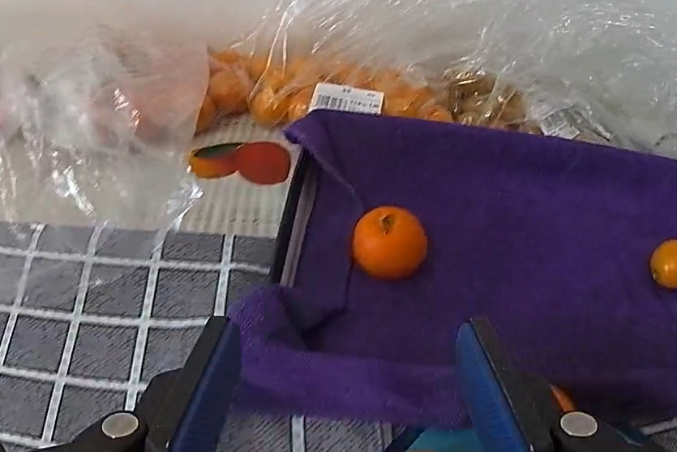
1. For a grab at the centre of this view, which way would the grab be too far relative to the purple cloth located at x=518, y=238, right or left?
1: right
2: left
2: left
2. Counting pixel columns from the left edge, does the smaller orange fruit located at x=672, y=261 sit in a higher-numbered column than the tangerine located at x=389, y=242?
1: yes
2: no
1: yes
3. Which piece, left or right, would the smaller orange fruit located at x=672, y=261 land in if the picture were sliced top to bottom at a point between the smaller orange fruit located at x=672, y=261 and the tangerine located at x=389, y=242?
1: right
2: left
1: right
